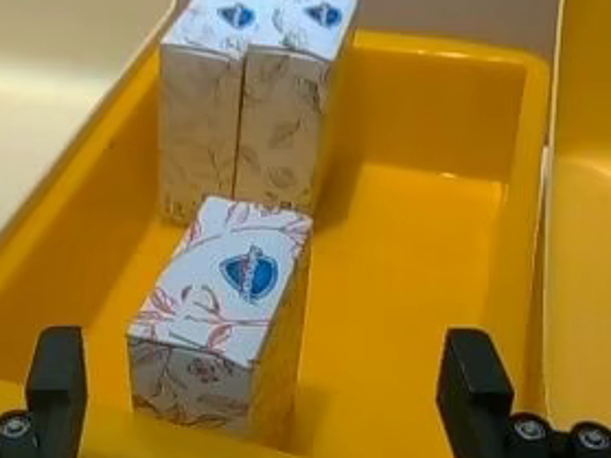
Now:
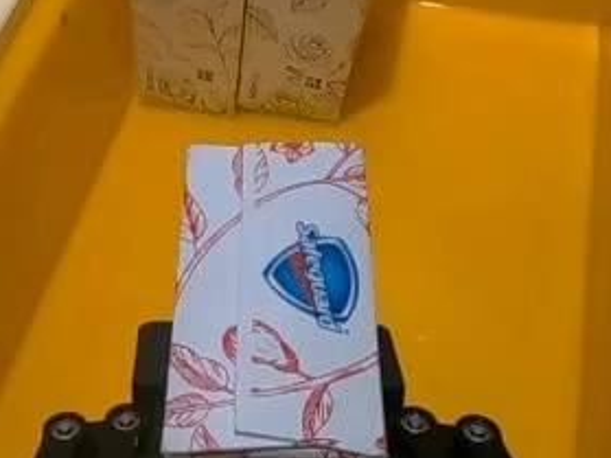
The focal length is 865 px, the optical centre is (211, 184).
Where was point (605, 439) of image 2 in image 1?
hidden
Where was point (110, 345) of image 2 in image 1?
[125, 382]
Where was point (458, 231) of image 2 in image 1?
[389, 315]
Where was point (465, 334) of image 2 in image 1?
[389, 382]
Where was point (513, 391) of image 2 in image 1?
[422, 420]
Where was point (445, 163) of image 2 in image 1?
[382, 269]
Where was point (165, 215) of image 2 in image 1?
hidden
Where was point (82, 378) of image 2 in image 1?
[102, 403]
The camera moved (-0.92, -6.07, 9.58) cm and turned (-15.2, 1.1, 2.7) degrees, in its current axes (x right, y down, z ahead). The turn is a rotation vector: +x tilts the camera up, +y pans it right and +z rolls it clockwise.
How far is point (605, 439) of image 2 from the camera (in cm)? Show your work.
Match in image 1: hidden, so can't triangulate
Depth by eye ≈ 20.6 cm
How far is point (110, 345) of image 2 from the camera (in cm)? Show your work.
Match in image 1: (125, 382)
Lens distortion: small
Without the rotation = (125, 382) rotated by (15.2, -1.1, -2.7) degrees = (114, 153)
Parallax in y = 153 − 345 = -192 px
Pixels from centre = 153 − 184 = -31 px
Depth = (focal length × move down − pixels from centre × move ahead) / parallax = (865 × (-6.07) − (-31) × 9.58) / (-192) = (-5250.55 − (-296.98)) / (-192) = -4953.57 / (-192) = 25.8 cm
